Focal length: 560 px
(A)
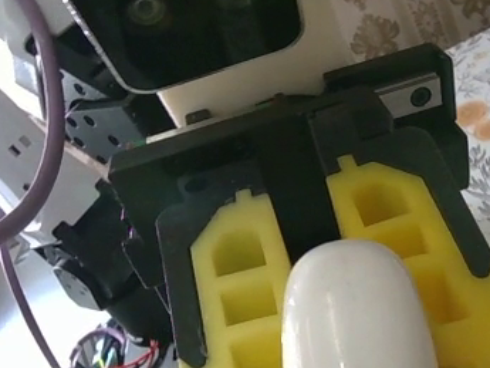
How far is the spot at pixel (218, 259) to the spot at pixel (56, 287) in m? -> Approx. 0.625 metres
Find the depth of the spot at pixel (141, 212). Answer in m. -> Approx. 0.142 metres
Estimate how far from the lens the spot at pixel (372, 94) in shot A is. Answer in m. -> Approx. 0.134 metres
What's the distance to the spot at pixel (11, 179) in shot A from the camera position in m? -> Approx. 0.398 metres
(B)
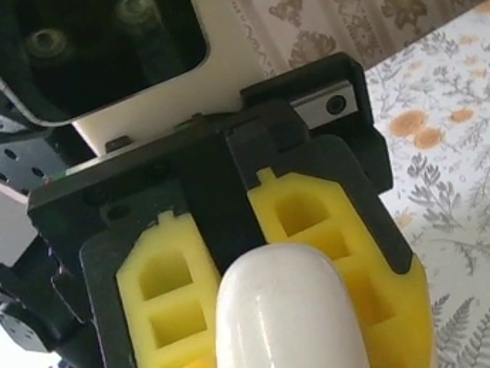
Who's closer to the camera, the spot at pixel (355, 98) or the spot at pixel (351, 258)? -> The spot at pixel (351, 258)
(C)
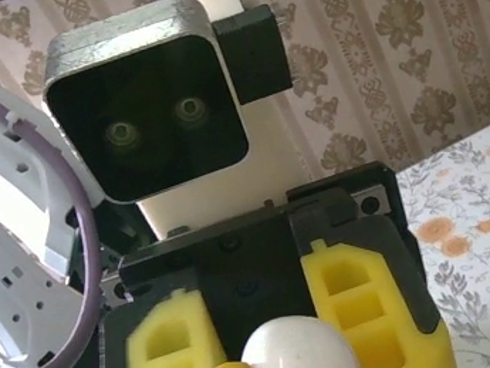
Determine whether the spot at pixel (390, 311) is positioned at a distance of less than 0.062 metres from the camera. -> No
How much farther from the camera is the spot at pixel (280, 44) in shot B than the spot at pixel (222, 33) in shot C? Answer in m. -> 0.587 metres
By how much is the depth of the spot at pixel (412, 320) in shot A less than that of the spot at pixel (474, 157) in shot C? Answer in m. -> 0.569 metres
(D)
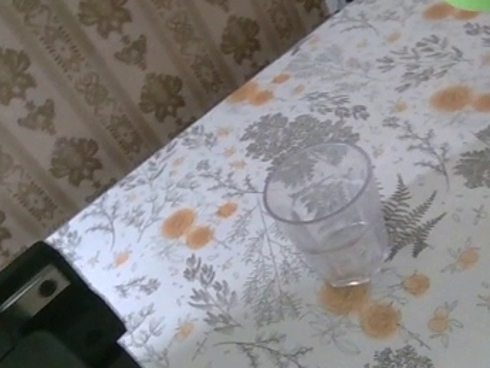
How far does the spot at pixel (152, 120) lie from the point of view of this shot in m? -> Approx. 0.780 metres
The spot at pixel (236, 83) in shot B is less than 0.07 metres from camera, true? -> No
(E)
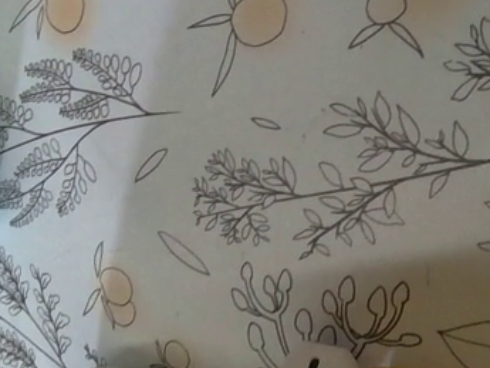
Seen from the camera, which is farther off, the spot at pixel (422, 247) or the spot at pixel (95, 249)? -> The spot at pixel (95, 249)
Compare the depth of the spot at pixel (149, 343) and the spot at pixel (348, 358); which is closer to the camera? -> The spot at pixel (348, 358)
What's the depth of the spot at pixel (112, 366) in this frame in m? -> Approx. 0.122 metres
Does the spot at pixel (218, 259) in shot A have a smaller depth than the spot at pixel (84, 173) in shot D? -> Yes
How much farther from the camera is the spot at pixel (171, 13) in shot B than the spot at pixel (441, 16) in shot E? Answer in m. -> 0.033 metres
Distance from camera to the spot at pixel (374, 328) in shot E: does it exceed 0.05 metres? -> Yes
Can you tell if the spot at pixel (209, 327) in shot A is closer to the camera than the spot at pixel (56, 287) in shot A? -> Yes
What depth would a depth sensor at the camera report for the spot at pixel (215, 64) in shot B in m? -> Approx. 0.148 metres
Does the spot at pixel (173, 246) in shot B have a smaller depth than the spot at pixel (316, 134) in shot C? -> Yes
